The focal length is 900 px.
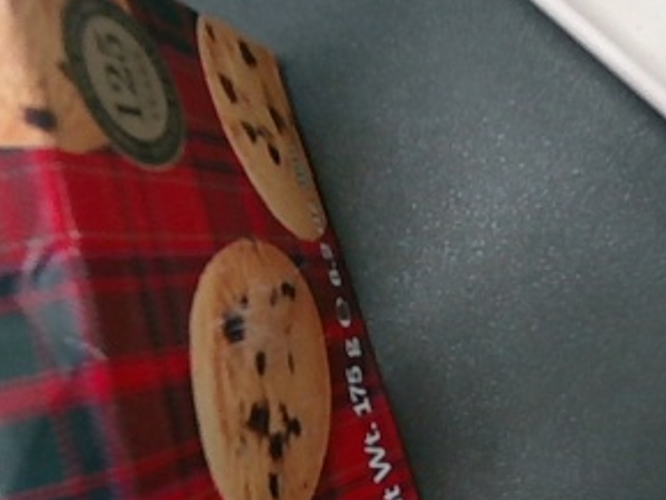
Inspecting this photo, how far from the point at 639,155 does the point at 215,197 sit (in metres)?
0.080

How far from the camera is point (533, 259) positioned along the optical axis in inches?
6.81

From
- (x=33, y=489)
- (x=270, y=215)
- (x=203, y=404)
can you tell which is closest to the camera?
(x=33, y=489)

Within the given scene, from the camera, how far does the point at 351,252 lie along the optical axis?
0.606 ft

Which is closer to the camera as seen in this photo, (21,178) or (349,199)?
(21,178)

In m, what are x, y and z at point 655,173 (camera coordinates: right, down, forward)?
(0.061, -0.015, 0.167)

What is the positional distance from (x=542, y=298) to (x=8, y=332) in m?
0.100

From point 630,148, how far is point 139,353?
101 millimetres

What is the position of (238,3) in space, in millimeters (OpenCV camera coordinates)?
(-19, -50, 195)

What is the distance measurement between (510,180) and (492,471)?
0.058 meters

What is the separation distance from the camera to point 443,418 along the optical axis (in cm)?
17.7

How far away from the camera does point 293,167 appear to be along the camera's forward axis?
17.8 cm

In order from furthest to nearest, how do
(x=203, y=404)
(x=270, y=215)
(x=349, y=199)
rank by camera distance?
(x=349, y=199) → (x=270, y=215) → (x=203, y=404)

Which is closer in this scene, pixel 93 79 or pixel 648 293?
pixel 93 79

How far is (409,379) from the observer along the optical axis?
18.0 cm

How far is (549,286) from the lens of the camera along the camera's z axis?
0.172 meters

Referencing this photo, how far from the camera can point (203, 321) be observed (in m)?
0.133

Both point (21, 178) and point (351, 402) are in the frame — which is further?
point (351, 402)

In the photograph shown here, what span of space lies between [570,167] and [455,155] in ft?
0.075

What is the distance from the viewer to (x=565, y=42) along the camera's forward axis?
6.85 inches

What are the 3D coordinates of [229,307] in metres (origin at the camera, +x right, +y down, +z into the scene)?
(-0.015, 0.009, 0.139)

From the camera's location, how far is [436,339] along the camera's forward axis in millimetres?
178

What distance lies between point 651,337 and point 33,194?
0.365 ft
